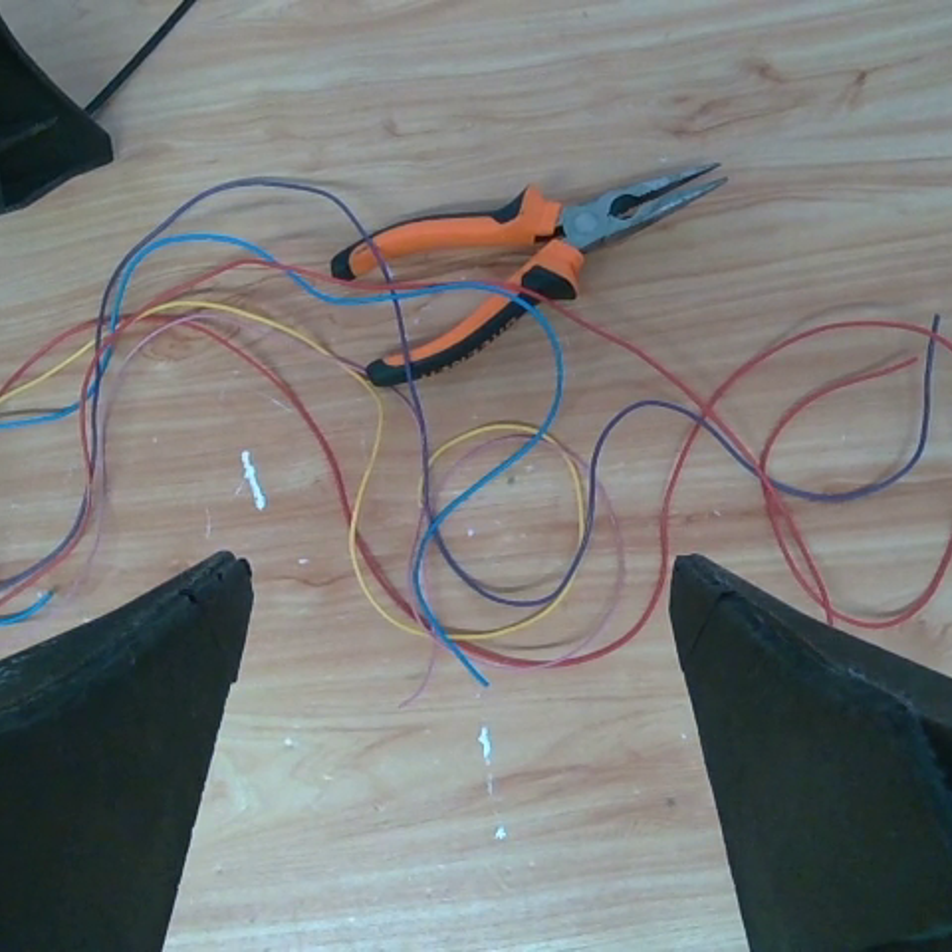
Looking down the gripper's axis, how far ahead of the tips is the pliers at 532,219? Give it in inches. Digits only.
7

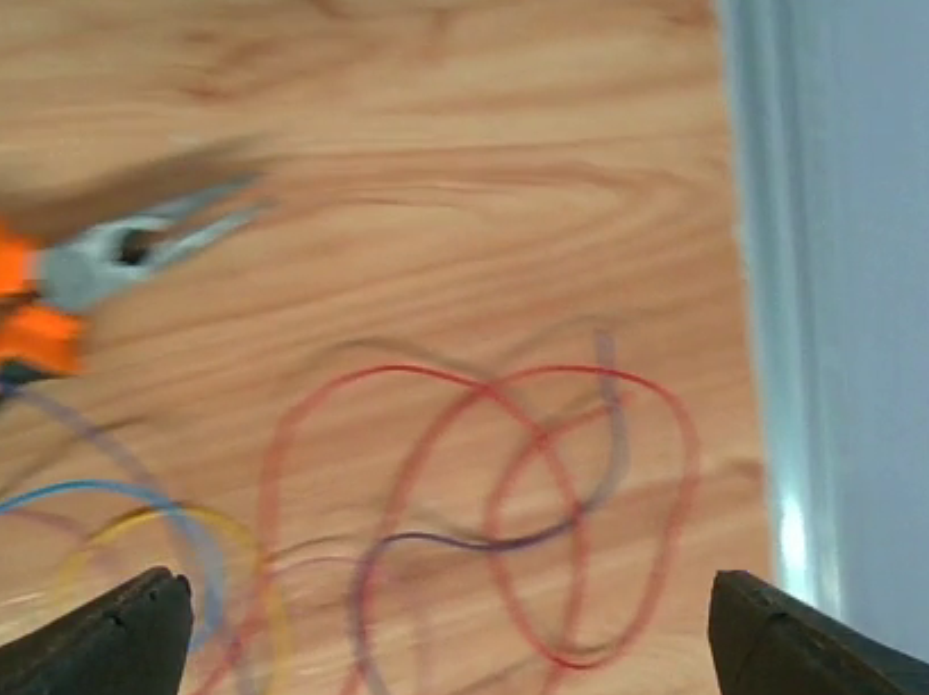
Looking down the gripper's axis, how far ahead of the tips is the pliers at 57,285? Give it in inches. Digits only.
4

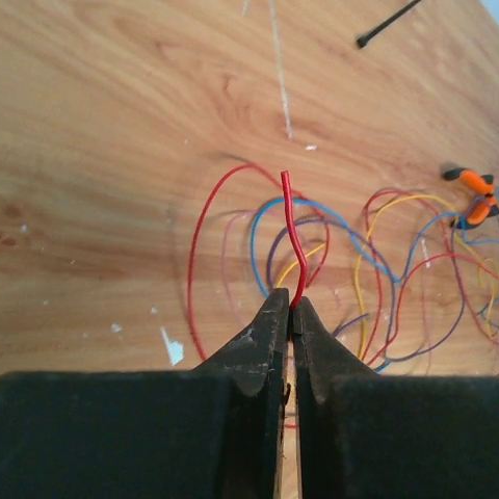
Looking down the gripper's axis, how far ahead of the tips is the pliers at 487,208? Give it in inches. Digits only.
10

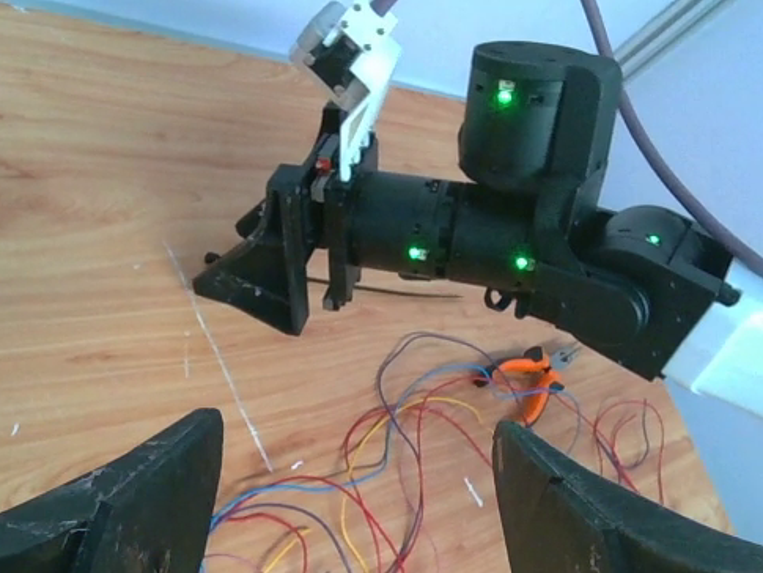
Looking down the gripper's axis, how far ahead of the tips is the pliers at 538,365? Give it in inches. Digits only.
11

